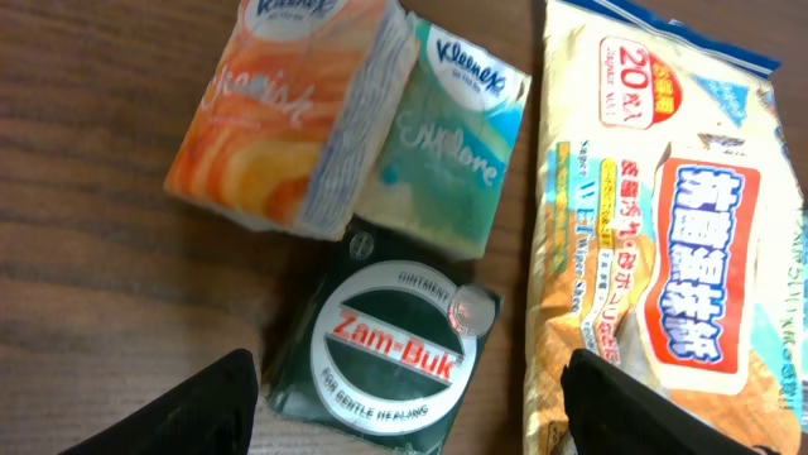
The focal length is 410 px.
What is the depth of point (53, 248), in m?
0.12
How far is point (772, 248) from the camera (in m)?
0.17
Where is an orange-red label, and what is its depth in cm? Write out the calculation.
Pixel: (708, 191)
Edges: (688, 366), (711, 164)
Size in pixels = √((711 − 688)² + (366 − 164)²) = 203 px
Physical size ≈ 8.0 cm
Depth = focal length × physical size / size in pixels = 410 × 8.0 / 203 = 16.2 cm
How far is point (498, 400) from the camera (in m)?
0.17
